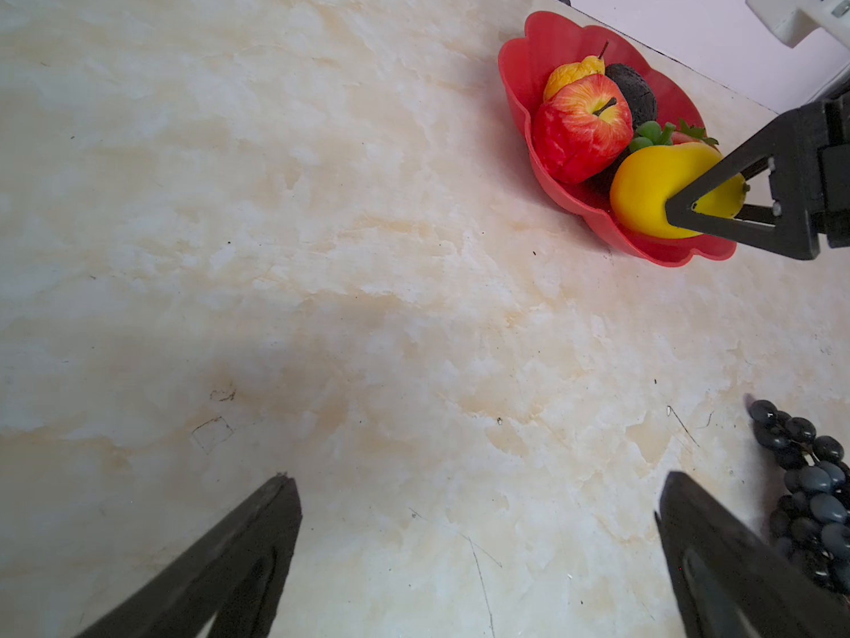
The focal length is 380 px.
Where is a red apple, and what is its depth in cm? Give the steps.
Pixel: (584, 122)
Edge pixels: (560, 89), (604, 168)
Size in pixels = √((604 − 560)² + (168 − 89)²) = 90 px
Actual size ≈ 6.4 cm
Distance = focal length × actual size ÷ size in pixels = 380 × 6.4 ÷ 90 = 27.0 cm
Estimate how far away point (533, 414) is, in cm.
23.6
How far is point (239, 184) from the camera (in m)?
0.215
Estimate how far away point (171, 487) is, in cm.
15.5
